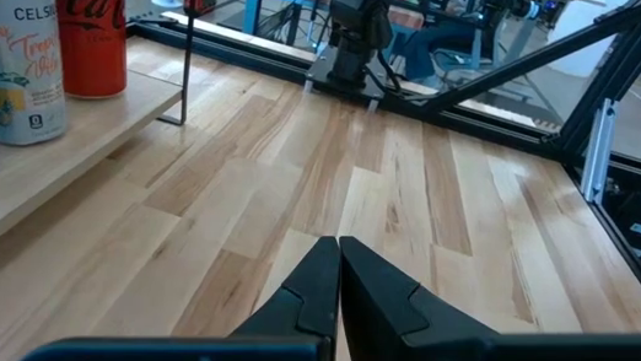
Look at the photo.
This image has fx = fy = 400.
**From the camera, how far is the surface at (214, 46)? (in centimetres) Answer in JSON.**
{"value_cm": 65.7}

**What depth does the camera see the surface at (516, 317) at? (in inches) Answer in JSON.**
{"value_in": 13.2}

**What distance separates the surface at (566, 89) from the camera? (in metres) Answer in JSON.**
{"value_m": 3.489}

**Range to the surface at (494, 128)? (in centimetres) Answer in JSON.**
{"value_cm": 64.8}

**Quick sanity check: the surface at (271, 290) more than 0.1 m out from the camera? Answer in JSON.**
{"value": true}

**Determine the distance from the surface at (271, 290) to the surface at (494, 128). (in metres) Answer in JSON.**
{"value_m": 0.500}

